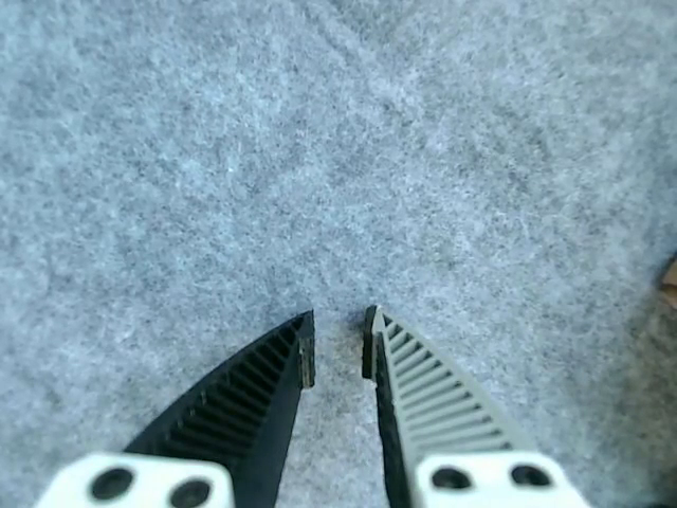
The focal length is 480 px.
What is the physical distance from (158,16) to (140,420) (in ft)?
0.314

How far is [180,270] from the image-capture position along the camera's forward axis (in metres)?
0.114

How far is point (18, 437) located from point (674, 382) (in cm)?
17.5

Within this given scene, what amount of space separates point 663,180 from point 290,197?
9.8 cm

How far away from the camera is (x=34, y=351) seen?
114 millimetres

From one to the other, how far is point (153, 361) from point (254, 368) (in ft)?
0.113

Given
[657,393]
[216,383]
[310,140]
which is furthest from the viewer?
[657,393]

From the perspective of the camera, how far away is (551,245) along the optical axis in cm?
12.5

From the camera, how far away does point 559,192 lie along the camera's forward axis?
0.123 meters

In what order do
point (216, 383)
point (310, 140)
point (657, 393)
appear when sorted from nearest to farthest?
point (216, 383), point (310, 140), point (657, 393)

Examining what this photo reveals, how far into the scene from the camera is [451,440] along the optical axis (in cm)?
7.6

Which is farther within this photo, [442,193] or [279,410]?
[442,193]

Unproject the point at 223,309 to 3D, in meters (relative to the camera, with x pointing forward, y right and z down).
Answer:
(0.117, -0.028, 0.014)

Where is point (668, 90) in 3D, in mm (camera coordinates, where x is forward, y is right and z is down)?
(122, 85, -42)

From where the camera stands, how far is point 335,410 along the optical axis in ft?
0.410

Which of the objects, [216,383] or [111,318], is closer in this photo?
[216,383]

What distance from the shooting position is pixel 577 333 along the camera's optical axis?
0.424 feet

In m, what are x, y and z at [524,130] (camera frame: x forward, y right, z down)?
(0.119, 0.046, -0.031)

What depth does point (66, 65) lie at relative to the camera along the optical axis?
106 millimetres

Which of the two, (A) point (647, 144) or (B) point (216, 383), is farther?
(A) point (647, 144)

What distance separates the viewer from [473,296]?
12.4 centimetres

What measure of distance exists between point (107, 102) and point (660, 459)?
0.579 ft
